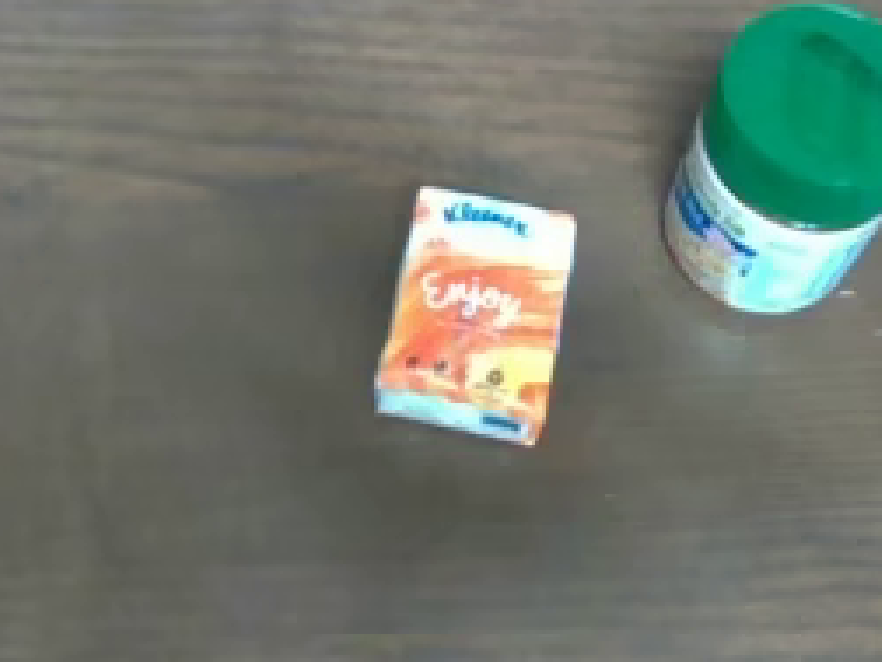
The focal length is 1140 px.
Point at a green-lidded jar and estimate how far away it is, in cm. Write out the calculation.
Location: (820, 120)
Edges: (727, 303), (870, 18)
Size in the image = sqrt((870 - 727)^2 + (303 - 18)^2) = 319 px
Real size: about 9.8 cm
Distance from the camera = focal length * real size / size in the image = 1140 * 9.8 / 319 = 35.0 cm
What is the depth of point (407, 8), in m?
0.432
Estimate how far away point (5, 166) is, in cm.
38.6
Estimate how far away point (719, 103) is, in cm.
32.9
